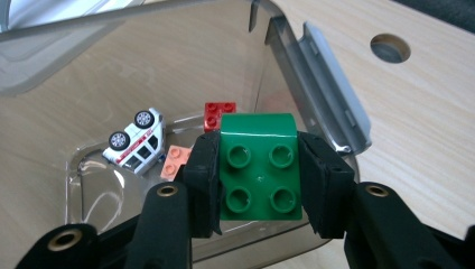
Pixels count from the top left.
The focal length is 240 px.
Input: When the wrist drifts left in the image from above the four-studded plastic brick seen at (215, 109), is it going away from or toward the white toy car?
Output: toward
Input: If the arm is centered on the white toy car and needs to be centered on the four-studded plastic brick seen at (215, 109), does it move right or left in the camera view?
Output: right
